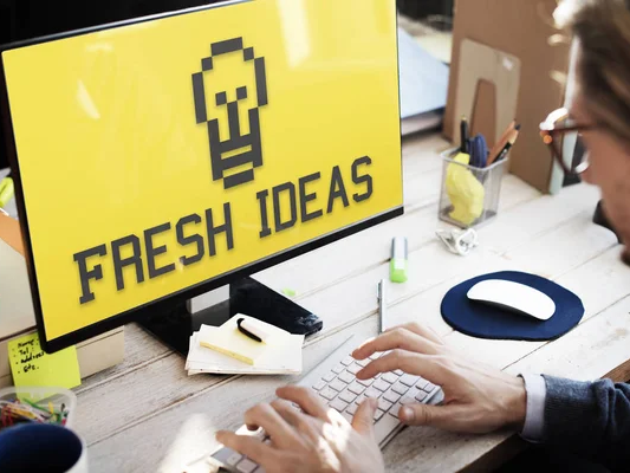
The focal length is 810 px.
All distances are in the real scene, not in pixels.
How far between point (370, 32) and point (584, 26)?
0.44m

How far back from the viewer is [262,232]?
1.16 m

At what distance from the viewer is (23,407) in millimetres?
913

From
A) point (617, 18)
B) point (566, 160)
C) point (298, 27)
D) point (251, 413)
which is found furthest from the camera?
point (566, 160)

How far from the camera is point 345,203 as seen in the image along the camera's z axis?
48.7 inches

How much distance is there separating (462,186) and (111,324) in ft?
2.30

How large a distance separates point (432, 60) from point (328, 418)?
1175 millimetres

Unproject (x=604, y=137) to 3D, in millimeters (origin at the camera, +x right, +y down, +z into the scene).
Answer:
(302, -103, 840)

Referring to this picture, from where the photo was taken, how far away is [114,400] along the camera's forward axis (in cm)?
106

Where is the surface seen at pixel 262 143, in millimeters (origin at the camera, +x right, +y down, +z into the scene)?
(-72, -128, 1119)

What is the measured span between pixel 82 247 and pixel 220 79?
28 centimetres

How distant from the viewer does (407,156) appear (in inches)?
68.4

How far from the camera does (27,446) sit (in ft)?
2.81

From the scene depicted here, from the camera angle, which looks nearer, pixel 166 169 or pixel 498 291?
pixel 166 169

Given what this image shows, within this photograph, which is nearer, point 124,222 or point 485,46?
point 124,222

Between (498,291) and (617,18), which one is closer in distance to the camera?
(617,18)

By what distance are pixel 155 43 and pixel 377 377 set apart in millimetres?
511

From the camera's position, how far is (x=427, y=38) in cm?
210

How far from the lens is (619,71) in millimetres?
782

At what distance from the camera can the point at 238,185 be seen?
1110mm

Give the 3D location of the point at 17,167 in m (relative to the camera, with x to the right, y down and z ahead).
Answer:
(-0.33, -0.08, 0.90)

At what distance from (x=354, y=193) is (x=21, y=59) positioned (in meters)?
0.54

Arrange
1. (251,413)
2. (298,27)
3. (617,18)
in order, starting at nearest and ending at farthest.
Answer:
1. (617,18)
2. (251,413)
3. (298,27)
